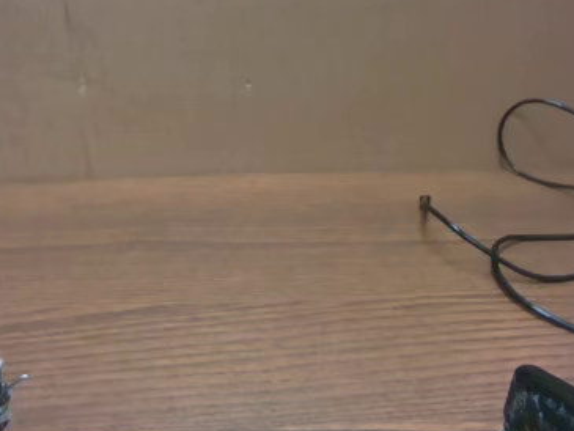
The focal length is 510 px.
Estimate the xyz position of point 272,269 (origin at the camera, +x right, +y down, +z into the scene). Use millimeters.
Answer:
(-13, 47, 449)

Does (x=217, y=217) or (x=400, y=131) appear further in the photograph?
(x=400, y=131)

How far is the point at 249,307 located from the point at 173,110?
0.962 feet

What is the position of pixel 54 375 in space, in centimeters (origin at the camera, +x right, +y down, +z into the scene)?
(-15.6, 10.7, 33.4)

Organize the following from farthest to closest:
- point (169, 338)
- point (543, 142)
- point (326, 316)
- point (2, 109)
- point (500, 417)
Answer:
1. point (543, 142)
2. point (2, 109)
3. point (326, 316)
4. point (169, 338)
5. point (500, 417)

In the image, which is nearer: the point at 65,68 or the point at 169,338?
the point at 169,338

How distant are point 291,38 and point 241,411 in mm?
407

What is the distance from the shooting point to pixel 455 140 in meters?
0.637

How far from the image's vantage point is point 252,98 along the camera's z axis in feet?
1.948

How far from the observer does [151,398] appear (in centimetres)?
31.9

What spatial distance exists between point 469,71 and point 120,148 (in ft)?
1.388

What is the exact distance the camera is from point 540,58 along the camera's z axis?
59.8cm

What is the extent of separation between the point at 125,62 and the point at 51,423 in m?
0.401

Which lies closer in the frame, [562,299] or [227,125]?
[562,299]

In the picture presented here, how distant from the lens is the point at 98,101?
1.907ft

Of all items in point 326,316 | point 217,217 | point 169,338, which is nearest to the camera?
point 169,338

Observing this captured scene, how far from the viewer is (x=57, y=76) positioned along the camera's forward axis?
56.5 centimetres

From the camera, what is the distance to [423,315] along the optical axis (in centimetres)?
39.5

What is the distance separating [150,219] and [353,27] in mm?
306

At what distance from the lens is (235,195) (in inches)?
22.73

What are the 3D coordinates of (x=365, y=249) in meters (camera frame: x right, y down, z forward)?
(0.072, 0.031, 0.480)

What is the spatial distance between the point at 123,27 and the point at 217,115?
14.2cm

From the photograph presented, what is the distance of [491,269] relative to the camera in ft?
1.477
